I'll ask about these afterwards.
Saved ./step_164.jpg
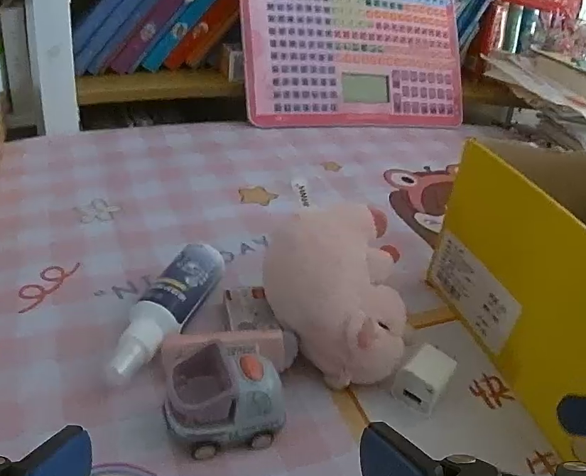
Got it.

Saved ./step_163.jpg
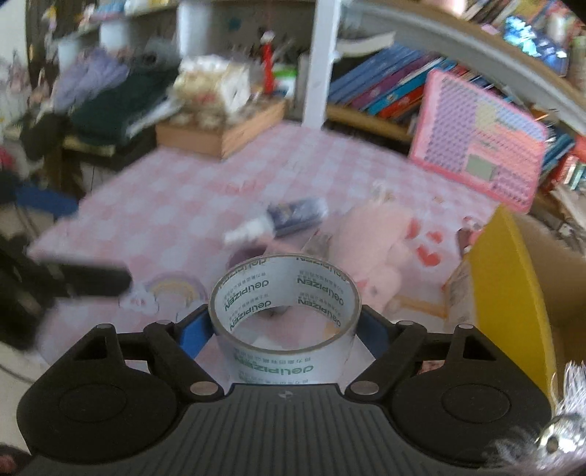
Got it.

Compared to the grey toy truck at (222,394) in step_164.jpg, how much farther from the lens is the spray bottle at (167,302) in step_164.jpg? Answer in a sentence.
Behind the grey toy truck at (222,394) in step_164.jpg, at a greater camera distance, sits the spray bottle at (167,302) in step_164.jpg, by 61 mm.

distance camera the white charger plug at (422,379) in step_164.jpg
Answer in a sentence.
By my estimate, the white charger plug at (422,379) in step_164.jpg is 278 mm from the camera.

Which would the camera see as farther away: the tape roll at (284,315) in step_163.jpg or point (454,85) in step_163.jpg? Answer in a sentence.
In terms of distance to the camera, between the tape roll at (284,315) in step_163.jpg and point (454,85) in step_163.jpg the larger belongs to point (454,85) in step_163.jpg.

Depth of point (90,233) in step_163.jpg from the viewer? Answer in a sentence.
Point (90,233) in step_163.jpg lies at roughly 270 mm from the camera.

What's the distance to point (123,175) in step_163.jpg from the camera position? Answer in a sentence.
The range from the camera to point (123,175) in step_163.jpg is 363 mm.

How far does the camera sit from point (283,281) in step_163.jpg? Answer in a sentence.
The range from the camera to point (283,281) in step_163.jpg is 162 mm.

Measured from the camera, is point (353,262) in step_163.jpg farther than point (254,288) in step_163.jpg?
Yep

